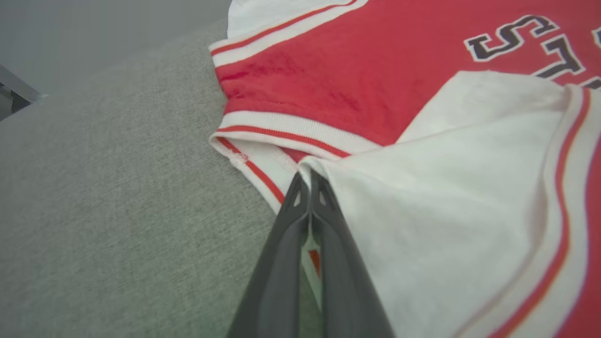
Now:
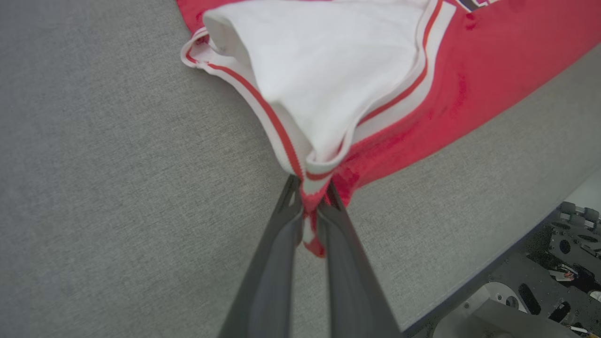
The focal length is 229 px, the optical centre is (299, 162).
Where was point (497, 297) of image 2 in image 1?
out of view
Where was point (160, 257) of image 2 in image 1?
out of view
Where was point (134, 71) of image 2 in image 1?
[203, 304]
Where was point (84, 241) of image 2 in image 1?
out of view
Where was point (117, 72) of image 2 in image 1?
[174, 305]
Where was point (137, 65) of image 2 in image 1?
[208, 291]
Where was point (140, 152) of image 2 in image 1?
out of view
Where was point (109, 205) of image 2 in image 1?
out of view
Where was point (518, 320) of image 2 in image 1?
out of view
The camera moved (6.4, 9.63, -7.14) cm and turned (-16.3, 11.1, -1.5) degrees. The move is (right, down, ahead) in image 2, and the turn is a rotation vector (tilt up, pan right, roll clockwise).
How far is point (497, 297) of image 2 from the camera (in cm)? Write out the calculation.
In image 1: out of view, so can't triangulate
Estimated depth: about 34.9 cm
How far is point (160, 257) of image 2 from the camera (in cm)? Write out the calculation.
In image 1: out of view, so can't triangulate
Estimated depth: about 14.7 cm
